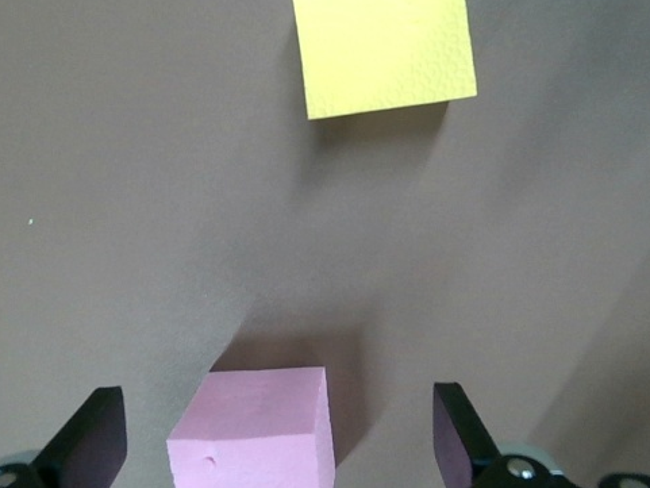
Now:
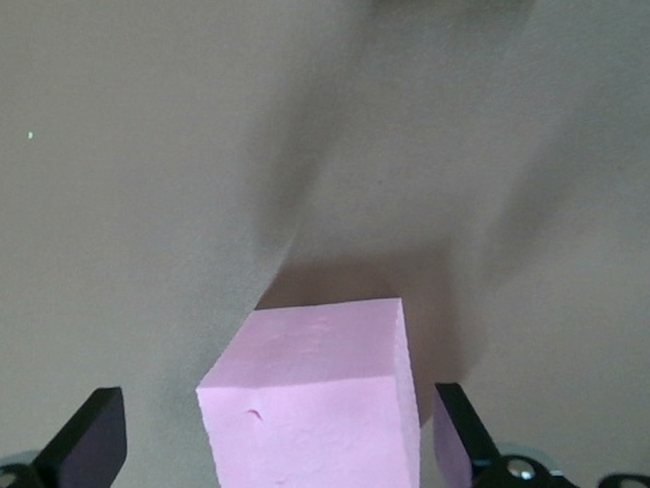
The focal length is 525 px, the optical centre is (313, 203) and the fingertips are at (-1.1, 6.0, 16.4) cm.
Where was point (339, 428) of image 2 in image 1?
[272, 471]
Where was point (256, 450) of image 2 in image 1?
out of view
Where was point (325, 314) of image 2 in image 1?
[265, 378]
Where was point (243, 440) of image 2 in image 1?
[200, 479]
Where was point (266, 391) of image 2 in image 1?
[220, 443]
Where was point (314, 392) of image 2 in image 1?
[255, 444]
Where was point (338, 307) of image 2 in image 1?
[276, 373]
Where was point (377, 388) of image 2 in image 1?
[302, 442]
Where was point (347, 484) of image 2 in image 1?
out of view
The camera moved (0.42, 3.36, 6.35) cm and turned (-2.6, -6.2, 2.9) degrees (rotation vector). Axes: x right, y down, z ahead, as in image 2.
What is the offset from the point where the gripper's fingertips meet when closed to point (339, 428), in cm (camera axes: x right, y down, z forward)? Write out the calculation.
Match in image 1: (272, 471)
Lens distortion: small, but the point shifts too little to triangulate reliably
Estimated depth ≈ 15.7 cm
Right of the camera = (x − centre x) × depth / focal length = (339 − 313) × 15.7 / 525 = 0.8 cm
Down from the camera = (y − centre y) × depth / focal length = (428 − 203) × 15.7 / 525 = 6.7 cm
From the fingertips = (right, down, depth) − fingertips = (0.8, 6.7, 15.7) − (-1.1, 6.0, 16.4) = (1.9, 0.7, -0.7) cm
Would closing now pinch that exact spot? yes
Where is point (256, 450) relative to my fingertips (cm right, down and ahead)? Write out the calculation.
Match in image 1: out of view, so can't triangulate
Estimated depth ≈ 16.4 cm
Right of the camera = (x − centre x) × depth / focal length = (256 − 313) × 16.4 / 525 = -1.8 cm
Down from the camera = (y − centre y) × depth / focal length = (450 − 203) × 16.4 / 525 = 7.7 cm
From the fingertips = (right, down, depth) − fingertips = (-1.8, 7.7, 16.4) − (-1.1, 6.0, 16.4) = (-0.7, 1.7, 0.0) cm
Would closing now pinch that exact spot? maybe
